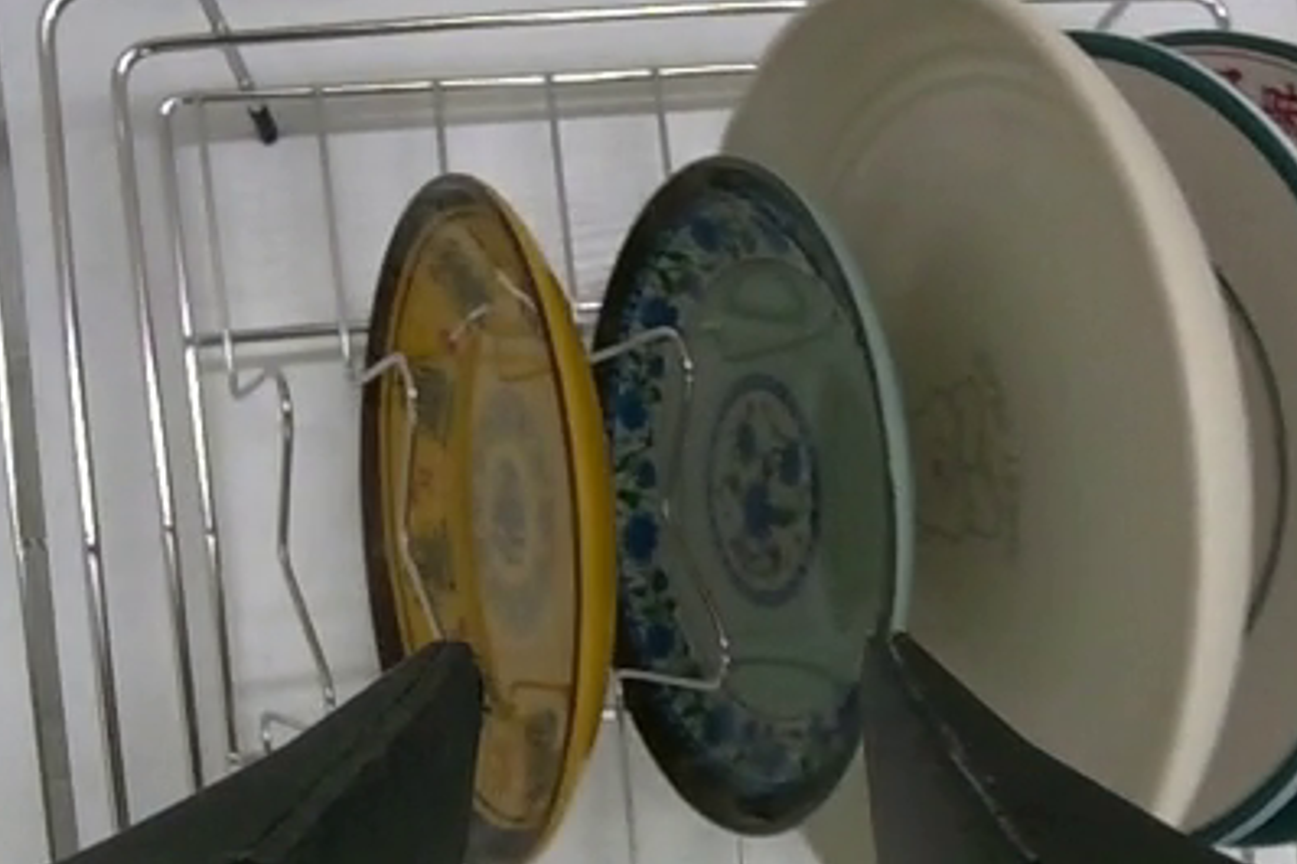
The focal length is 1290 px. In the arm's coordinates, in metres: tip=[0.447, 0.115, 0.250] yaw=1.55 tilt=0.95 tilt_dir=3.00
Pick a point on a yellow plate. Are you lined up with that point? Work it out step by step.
Yellow plate: pixel (487, 500)
Spot straight below the gripper: (615, 634)
Offset right in the picture ≈ -0.024 m
Offset up in the picture ≈ 0.028 m
Picture right, in the arm's axes = (cos(yaw), sin(yaw)) = (cos(1.55), sin(1.55)) = (0.021, 1.000)
Picture up, in the arm's axes = (-sin(yaw), cos(yaw)) = (-1.000, 0.021)
Move = offset right * picture right + offset up * picture up = -0.024 * (0.021, 1.000) + 0.028 * (-1.000, 0.021) = (-0.029, -0.023) m
Target = tip + move = (0.447, 0.115) + (-0.029, -0.023) = (0.418, 0.092) m
Distance to move = sqrt((-0.029)^2 + (-0.023)^2) = 0.037 m
Lined up (within 0.02 m)? 0.037 >= 0.02, so no
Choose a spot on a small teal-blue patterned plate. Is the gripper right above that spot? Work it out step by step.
Small teal-blue patterned plate: pixel (747, 379)
Spot straight below the gripper: (615, 634)
Offset right in the picture ≈ 0.034 m
Offset up in the picture ≈ 0.055 m
Picture right, in the arm's axes = (cos(yaw), sin(yaw)) = (cos(1.55), sin(1.55)) = (0.021, 1.000)
Picture up, in the arm's axes = (-sin(yaw), cos(yaw)) = (-1.000, 0.021)
Move = offset right * picture right + offset up * picture up = 0.034 * (0.021, 1.000) + 0.055 * (-1.000, 0.021) = (-0.054, 0.035) m
Target = tip + move = (0.447, 0.115) + (-0.054, 0.035) = (0.393, 0.150) m
Distance to move = sqrt((-0.054)^2 + 0.035^2) = 0.064 m
Lined up (within 0.02 m)? 0.064 >= 0.02, so no
